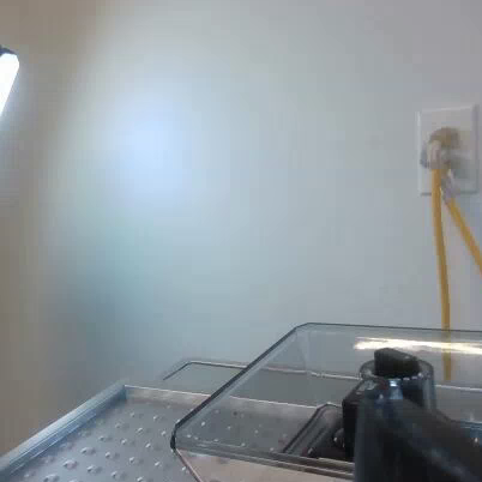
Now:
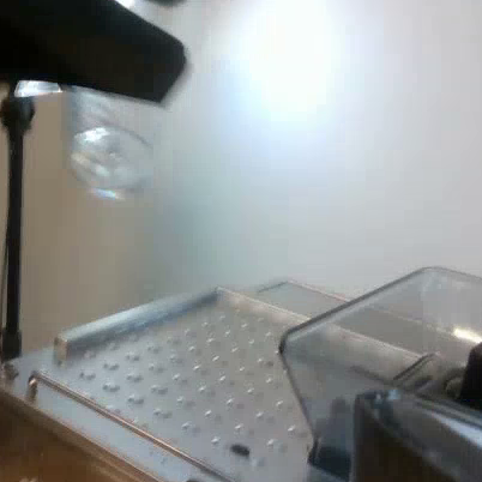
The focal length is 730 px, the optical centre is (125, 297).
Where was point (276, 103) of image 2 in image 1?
[155, 187]
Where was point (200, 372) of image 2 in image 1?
[119, 477]
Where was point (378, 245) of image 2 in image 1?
[281, 294]
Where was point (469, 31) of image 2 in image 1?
[306, 88]
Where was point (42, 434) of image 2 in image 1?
out of view
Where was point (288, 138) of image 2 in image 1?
[174, 216]
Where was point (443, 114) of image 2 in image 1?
[304, 165]
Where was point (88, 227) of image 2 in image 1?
[9, 340]
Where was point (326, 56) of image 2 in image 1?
[189, 136]
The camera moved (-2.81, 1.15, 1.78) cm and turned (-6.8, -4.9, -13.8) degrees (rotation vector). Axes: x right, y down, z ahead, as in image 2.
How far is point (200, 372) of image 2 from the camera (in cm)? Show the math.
Same point in image 1: (119, 477)
Lens distortion: small
Corrected for the turn = (119, 477) rotated by (6.8, 4.9, 13.8) degrees = (149, 389)
Disparity in x = 149 − 200 = -51 px
Pixels from centre = 149 − 125 = 24 px
Depth = (focal length × move right − pixels from centre × move ahead) / disparity = (730 × (-2.81) − 24 × 1.78) / (-51) = (-2051.3 − 42.72) / (-51) = -2094.02 / (-51) = 41.1 cm
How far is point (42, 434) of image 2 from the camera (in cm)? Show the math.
Same point in image 1: out of view, so can't triangulate
Estimated depth ≈ 34.8 cm
